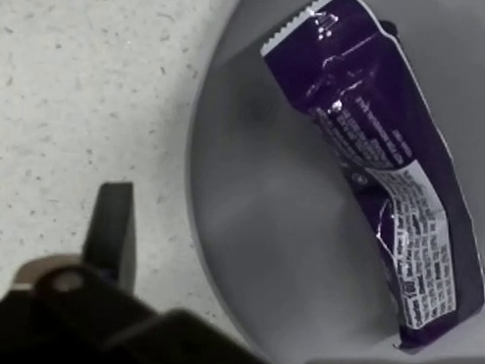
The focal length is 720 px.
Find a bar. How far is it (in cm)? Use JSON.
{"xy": [384, 175], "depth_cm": 24.0}
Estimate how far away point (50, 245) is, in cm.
29.2
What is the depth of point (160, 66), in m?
0.258
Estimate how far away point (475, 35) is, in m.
0.248
